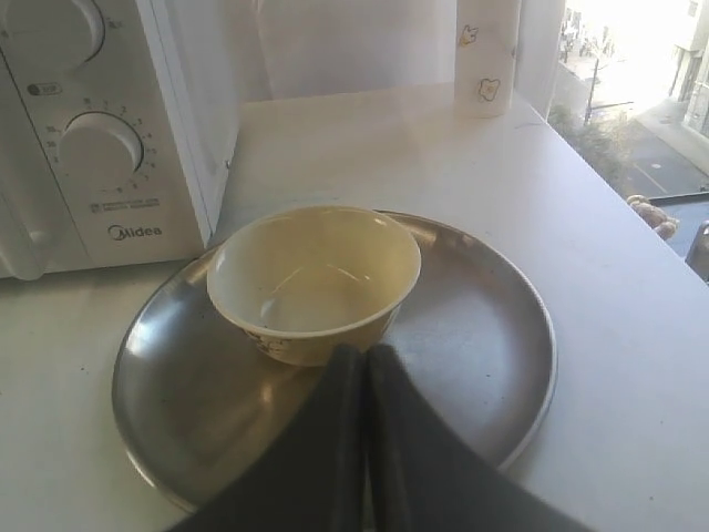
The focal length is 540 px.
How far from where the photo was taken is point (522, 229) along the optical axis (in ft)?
1.528

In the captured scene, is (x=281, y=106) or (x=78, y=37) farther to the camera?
(x=281, y=106)

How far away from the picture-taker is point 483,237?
459 mm

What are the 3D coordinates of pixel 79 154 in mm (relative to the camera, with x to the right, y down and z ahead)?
(-177, -58, 357)

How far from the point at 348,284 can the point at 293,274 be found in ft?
0.136

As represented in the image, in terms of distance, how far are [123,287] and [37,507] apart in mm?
184

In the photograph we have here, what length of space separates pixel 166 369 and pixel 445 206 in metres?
0.284

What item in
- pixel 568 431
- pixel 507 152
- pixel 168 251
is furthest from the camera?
pixel 507 152

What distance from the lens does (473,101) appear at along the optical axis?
2.272 feet

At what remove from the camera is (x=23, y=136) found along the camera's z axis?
357 millimetres

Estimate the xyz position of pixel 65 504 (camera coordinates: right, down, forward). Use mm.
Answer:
(-146, 132, 280)

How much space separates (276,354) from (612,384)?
197 millimetres

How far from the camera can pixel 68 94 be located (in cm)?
34.5

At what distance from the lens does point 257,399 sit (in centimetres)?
32.3

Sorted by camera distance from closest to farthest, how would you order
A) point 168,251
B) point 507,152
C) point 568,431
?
1. point 568,431
2. point 168,251
3. point 507,152

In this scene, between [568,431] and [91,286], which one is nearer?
[568,431]

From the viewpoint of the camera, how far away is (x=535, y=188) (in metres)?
0.524

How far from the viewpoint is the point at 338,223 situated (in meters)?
0.401

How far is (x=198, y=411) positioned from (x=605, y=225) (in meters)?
0.353

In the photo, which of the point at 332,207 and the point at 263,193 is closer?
the point at 332,207

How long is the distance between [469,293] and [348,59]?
0.571m

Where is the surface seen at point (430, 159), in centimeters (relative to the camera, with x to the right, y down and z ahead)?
(8.5, -9.3, 59.6)

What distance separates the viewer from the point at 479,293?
38.9 cm
